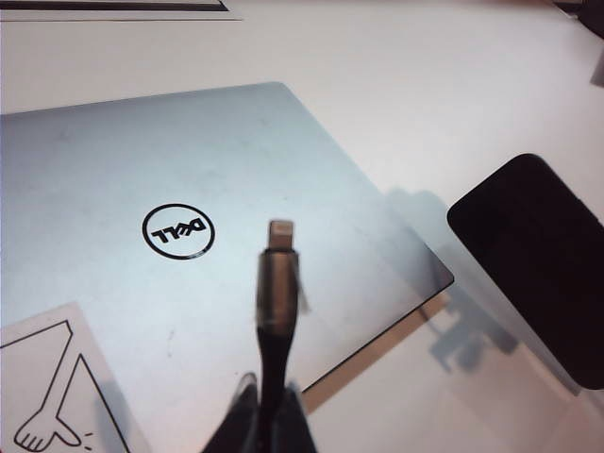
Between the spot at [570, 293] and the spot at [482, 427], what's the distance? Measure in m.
0.105 m

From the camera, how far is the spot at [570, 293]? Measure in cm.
28.4 cm

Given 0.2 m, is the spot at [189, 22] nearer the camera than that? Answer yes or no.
No

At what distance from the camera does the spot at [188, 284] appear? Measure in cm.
23.1 cm

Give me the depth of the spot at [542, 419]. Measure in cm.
28.6 cm

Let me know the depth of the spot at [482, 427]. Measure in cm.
26.6 cm

